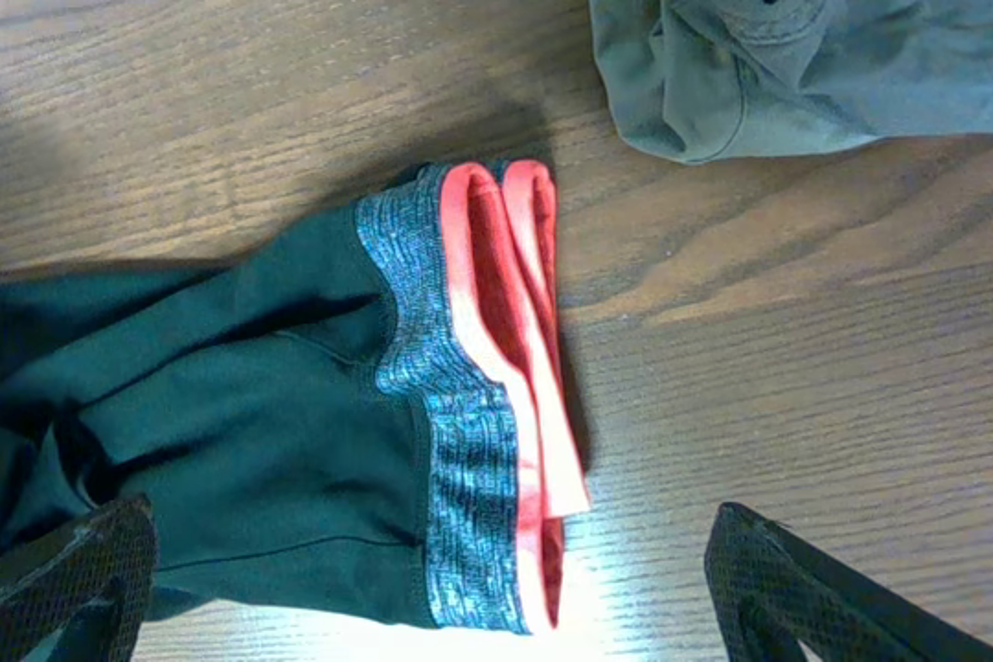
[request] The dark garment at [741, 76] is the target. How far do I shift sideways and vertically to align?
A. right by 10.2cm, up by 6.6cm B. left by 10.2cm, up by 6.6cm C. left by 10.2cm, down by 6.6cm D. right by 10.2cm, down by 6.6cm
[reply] A
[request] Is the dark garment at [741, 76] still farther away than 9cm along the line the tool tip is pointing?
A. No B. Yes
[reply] B
